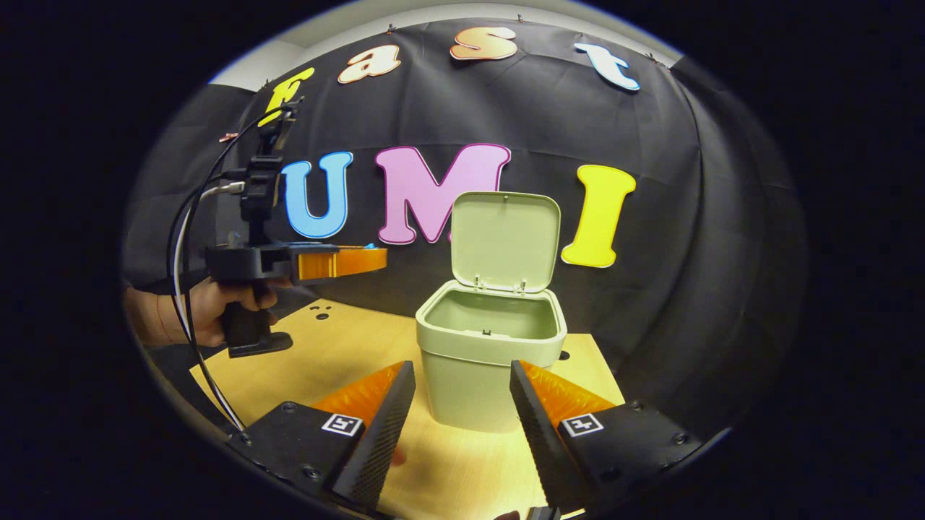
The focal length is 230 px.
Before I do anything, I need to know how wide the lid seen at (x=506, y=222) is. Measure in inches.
7.5 inches, roughly.
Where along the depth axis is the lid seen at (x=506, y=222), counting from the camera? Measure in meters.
Around 0.385 meters.
